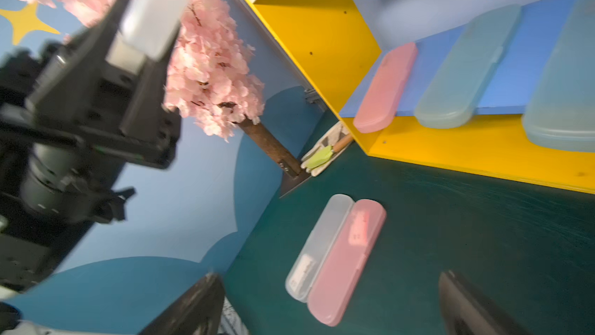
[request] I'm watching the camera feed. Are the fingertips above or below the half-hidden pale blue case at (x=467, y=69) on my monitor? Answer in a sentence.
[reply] In the photo, the fingertips are below the half-hidden pale blue case at (x=467, y=69).
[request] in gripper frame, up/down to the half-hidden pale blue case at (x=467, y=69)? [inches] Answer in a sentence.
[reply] In end-effector coordinates, the vertical delta from the gripper's pointing axis to the half-hidden pale blue case at (x=467, y=69) is 1.5 in up.
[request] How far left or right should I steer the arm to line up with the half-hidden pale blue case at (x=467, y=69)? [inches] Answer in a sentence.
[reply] The side-to-side move that centers the gripper on the half-hidden pale blue case at (x=467, y=69) is 7.6 in to the right.
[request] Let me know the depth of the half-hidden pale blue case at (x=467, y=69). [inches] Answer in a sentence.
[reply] By my estimate, the half-hidden pale blue case at (x=467, y=69) is 12.9 in from the camera.
